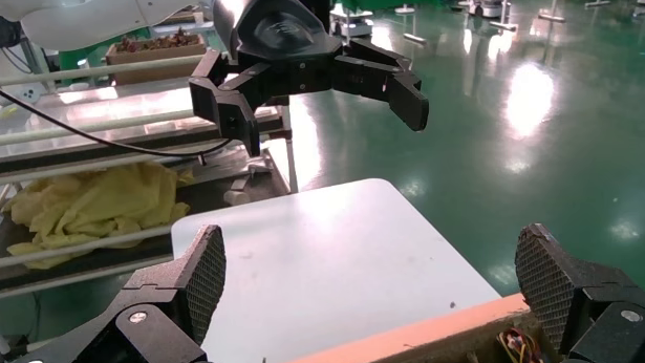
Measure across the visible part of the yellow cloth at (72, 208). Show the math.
True size: about 57.2 cm
Opposite edges: (12, 220), (175, 189)
Apparent size = sqrt((175 - 12)^2 + (220 - 189)^2) = 166 px
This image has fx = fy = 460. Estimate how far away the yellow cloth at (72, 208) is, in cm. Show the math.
Distance from the camera = focal length * true size / apparent size = 460 * 57.2 / 166 = 158.5 cm
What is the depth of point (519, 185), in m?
2.632
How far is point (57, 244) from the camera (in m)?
1.432
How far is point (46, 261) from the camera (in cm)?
144.7
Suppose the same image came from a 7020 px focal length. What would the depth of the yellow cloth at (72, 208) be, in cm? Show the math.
Distance from the camera = focal length * true size / apparent size = 7020 * 57.2 / 166 = 2418.9 cm
